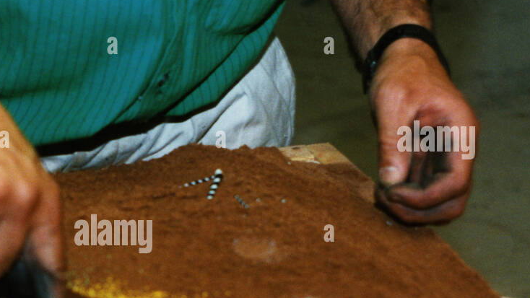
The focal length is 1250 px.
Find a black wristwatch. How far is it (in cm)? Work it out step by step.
Position in the image: (393, 37)
Endpoints: (357, 66), (432, 34)
Size in the image = sqrt((432 - 357)**2 + (66 - 34)**2) = 82 px
Actual size ~ 6.5 cm
Distance from the camera = focal length * actual size / size in the image = 1250 * 6.5 / 82 = 99.1 cm
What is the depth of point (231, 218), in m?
0.897
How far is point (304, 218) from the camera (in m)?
0.897
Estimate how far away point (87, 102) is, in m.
0.987
